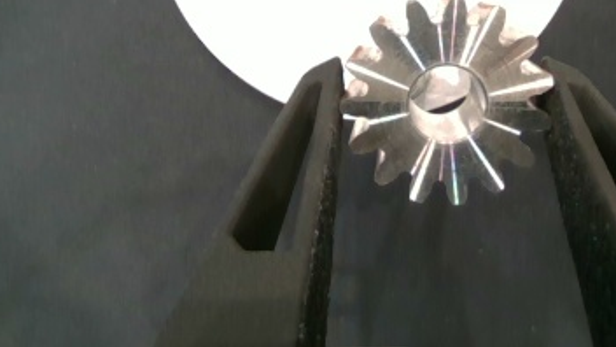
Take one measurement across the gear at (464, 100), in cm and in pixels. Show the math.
Physical span: about 3.8 cm
Endpoints: (346, 89), (536, 107)
Apparent span = sqrt((536 - 346)^2 + (107 - 89)^2) = 191 px
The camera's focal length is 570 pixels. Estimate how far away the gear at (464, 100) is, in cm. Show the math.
Distance = focal length * physical span / apparent span = 570 * 3.8 / 191 = 11.3 cm
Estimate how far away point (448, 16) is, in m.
0.111
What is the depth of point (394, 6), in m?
0.184
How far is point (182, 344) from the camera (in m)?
0.066
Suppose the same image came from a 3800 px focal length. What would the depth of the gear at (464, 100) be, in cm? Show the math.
Distance = focal length * physical span / apparent span = 3800 * 3.8 / 191 = 75.6 cm
